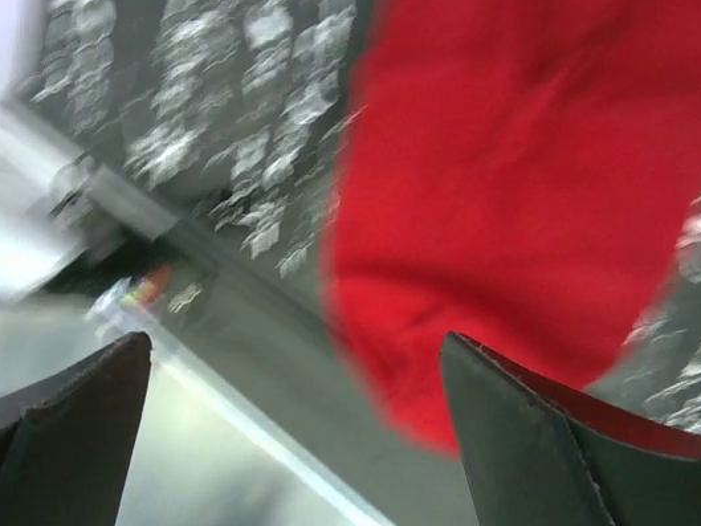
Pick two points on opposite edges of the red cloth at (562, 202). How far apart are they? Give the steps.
Real span ≈ 23.2 cm
Edge pixels: (339, 202), (689, 202)
Apparent span = 689 - 339 = 350 px
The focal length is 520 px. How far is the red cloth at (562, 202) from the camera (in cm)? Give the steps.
Depth = focal length · real span / apparent span = 520 · 23.2 / 350 = 34.5 cm
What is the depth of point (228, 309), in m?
0.518
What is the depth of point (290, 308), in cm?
47.9
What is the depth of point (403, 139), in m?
0.383
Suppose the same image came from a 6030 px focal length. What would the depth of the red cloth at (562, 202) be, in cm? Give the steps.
Depth = focal length · real span / apparent span = 6030 · 23.2 / 350 = 399.7 cm
